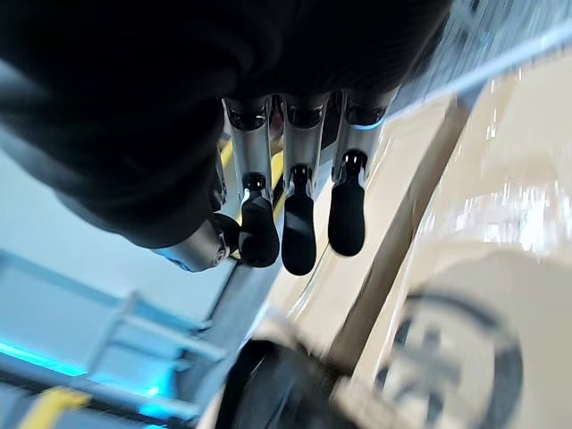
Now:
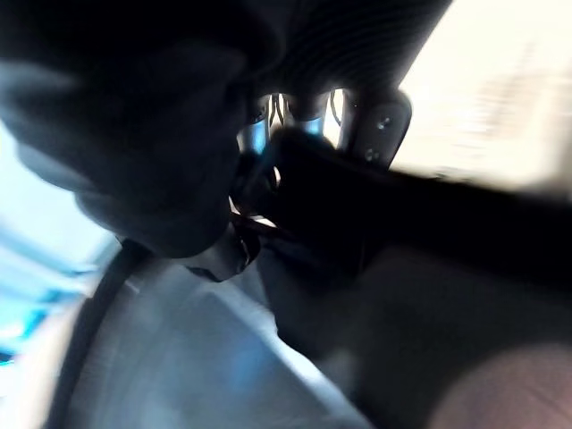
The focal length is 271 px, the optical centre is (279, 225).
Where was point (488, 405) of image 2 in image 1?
out of view
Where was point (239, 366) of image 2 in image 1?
out of view
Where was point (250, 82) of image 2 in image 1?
on the gripper
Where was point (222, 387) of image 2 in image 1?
out of view
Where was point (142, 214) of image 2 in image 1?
on the gripper
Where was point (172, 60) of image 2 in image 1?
on the gripper
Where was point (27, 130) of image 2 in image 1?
on the gripper
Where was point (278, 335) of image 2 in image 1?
out of view
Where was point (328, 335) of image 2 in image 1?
out of view
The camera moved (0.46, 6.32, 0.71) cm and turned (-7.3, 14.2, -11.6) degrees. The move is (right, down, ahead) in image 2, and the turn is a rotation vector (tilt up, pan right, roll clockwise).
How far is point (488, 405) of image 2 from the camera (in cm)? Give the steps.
Match in image 1: out of view, so can't triangulate
Estimated depth ≈ 7.0 cm
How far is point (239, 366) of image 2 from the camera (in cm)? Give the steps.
Match in image 1: out of view, so can't triangulate
Estimated depth ≈ 10.3 cm
